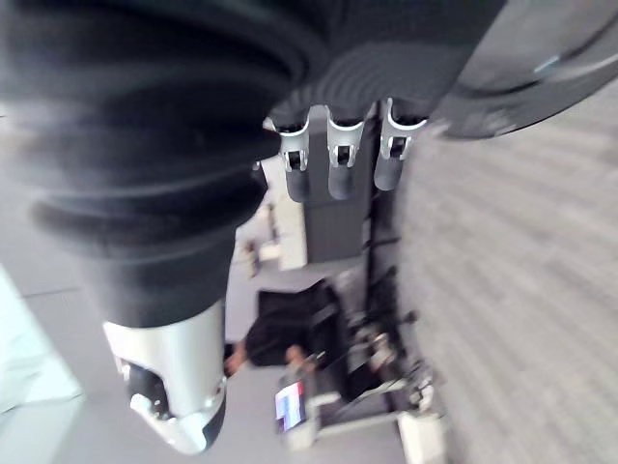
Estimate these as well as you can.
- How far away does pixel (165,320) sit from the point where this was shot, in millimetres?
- approximately 88 mm
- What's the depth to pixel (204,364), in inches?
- approximately 4.2 in
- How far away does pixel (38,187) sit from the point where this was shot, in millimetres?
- approximately 61 mm
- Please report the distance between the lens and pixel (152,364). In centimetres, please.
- approximately 9.7 cm
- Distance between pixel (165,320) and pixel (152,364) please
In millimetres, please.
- approximately 20 mm
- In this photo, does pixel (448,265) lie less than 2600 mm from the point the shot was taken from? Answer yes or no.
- yes
